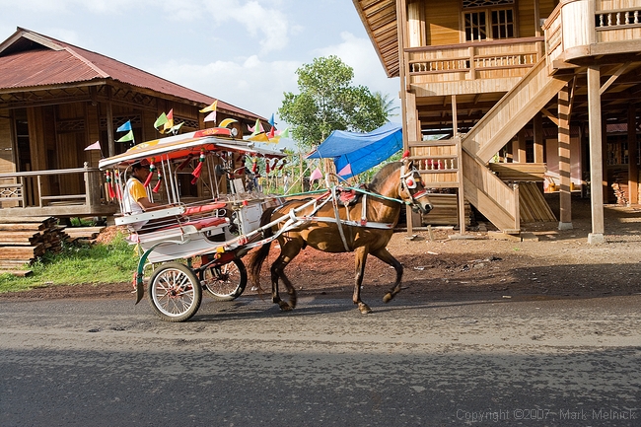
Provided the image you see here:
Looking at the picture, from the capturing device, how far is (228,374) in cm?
465

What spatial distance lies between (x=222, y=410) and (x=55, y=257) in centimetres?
1017

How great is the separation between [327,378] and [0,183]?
1488cm

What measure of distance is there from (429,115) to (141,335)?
51.3ft

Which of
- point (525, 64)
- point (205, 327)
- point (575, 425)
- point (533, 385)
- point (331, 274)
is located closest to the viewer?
point (575, 425)

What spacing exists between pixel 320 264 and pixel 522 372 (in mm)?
6653

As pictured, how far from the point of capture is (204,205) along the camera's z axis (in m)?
7.04

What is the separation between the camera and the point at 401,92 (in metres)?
13.6

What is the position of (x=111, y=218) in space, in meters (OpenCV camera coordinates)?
(-5.83, 0.14, 14.23)

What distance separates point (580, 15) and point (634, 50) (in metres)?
1.33

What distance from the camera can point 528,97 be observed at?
12703 mm

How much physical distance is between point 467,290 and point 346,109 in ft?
84.6

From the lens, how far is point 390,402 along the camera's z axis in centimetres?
386

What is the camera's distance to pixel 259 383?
440 cm

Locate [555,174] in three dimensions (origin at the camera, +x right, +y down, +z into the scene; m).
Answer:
(10.72, -1.80, 23.22)

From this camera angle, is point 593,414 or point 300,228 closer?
point 593,414

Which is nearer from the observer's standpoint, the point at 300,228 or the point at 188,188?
the point at 300,228

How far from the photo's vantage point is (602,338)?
5.13m

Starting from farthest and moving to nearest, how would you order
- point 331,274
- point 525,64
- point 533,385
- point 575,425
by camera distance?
point 525,64 > point 331,274 > point 533,385 > point 575,425

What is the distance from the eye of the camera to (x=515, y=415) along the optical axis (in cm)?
355

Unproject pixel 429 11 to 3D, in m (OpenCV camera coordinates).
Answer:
(3.40, -6.31, 15.91)

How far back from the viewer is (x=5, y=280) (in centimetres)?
1084

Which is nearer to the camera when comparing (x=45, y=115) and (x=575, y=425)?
(x=575, y=425)
